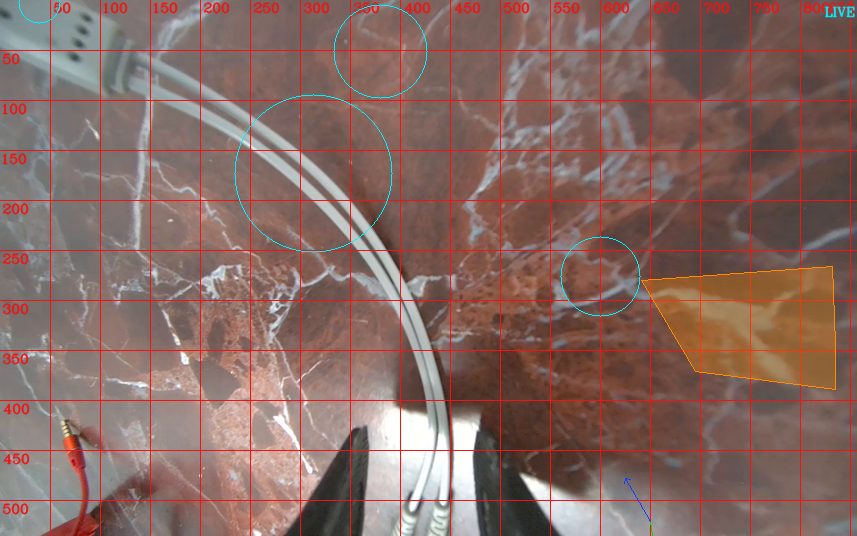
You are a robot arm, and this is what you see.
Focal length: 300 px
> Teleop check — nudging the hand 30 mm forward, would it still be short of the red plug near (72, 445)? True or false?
True.
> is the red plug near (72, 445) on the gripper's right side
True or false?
False.
